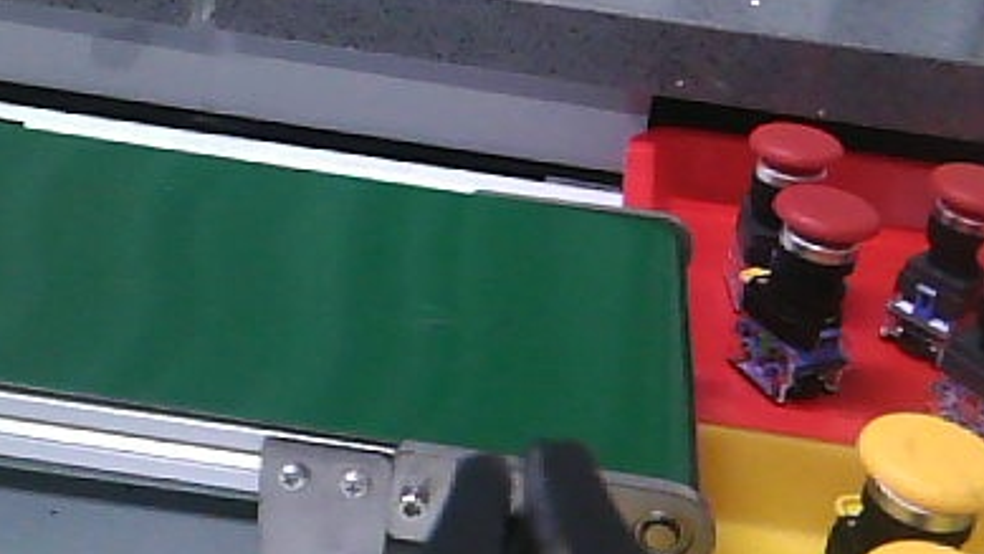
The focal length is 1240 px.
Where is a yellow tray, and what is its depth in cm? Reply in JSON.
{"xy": [775, 486], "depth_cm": 40.3}
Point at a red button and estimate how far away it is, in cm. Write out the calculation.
Position in the image: (825, 216)
Edges: (777, 196), (873, 234)
Size in the image = √((873 − 777)² + (234 − 196)²) = 103 px
Physical size ≈ 3.6 cm
Depth = focal length × physical size ÷ size in the image = 1240 × 3.6 ÷ 103 = 43.3 cm
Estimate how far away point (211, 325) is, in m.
0.350
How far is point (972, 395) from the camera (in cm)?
44.2
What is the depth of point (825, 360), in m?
0.466
